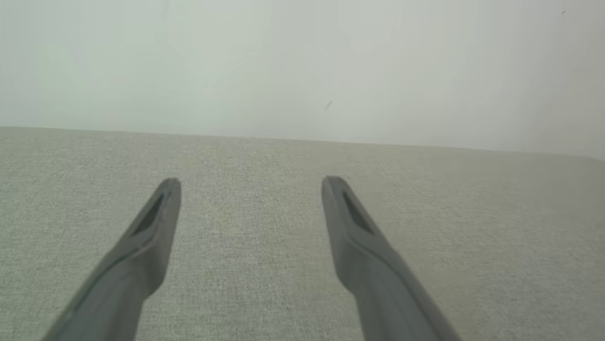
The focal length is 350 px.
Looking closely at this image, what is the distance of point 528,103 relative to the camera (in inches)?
28.26

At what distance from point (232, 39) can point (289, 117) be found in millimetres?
158

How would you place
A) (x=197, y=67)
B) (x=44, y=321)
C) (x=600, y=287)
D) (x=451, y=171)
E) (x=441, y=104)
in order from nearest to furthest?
(x=44, y=321), (x=600, y=287), (x=451, y=171), (x=197, y=67), (x=441, y=104)

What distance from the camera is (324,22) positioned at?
0.534 metres

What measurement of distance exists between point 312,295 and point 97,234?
0.487 ft

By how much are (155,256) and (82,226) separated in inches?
7.17

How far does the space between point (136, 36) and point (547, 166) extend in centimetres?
59.5

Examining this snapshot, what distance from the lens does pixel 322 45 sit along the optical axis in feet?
1.805

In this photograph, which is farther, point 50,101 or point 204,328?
point 50,101

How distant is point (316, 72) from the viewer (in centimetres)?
56.9

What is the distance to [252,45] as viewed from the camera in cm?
51.9

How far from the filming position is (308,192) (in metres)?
0.310

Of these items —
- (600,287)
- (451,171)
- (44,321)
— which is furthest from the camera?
(451,171)

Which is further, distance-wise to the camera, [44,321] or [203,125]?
[203,125]

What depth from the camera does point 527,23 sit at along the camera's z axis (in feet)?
2.072

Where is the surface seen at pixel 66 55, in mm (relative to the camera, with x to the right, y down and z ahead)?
(-336, -167, 446)

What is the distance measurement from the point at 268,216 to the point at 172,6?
14.30 inches

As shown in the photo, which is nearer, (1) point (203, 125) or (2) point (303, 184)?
(2) point (303, 184)

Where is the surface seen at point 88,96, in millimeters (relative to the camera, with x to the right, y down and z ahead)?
(-324, -114, 481)

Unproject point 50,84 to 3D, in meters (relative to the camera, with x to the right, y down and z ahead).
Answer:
(-0.371, -0.129, 0.456)

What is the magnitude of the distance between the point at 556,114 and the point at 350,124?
1.424ft

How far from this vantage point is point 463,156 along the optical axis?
0.472m

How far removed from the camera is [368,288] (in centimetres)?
7.6
